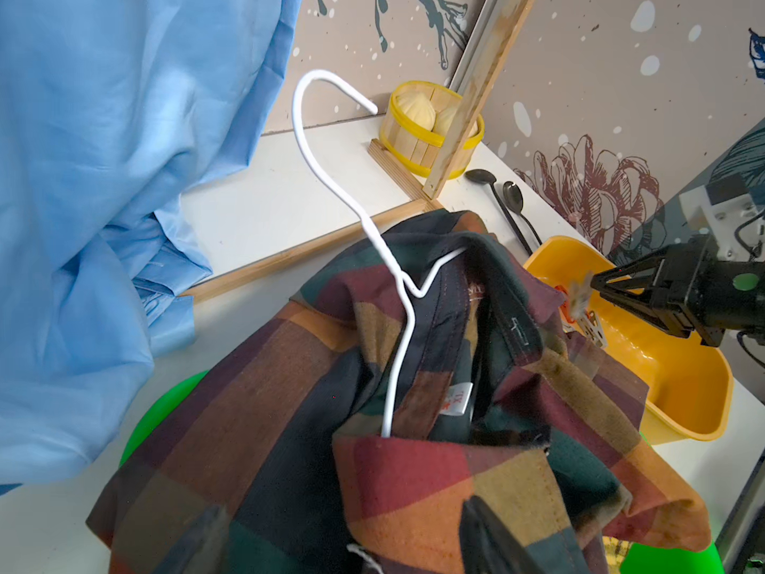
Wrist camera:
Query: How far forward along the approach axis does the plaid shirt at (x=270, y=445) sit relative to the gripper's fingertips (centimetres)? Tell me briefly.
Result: 6.7 centimeters forward.
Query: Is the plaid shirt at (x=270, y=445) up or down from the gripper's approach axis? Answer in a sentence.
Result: Go down.
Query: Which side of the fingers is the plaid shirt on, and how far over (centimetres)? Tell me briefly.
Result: Maybe 3.3 centimeters to the left.
